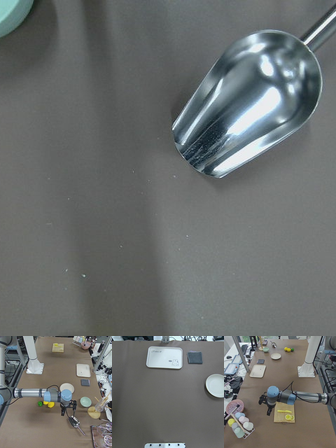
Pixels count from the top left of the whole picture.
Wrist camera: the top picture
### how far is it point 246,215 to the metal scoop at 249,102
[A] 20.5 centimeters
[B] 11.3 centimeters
B

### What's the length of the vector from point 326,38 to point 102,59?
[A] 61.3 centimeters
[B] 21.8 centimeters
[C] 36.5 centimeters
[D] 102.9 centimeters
B

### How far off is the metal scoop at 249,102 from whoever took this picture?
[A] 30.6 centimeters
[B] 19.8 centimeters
A

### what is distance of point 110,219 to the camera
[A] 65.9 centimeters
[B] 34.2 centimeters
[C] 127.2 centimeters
B

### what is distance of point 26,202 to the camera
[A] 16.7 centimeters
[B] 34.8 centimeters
B

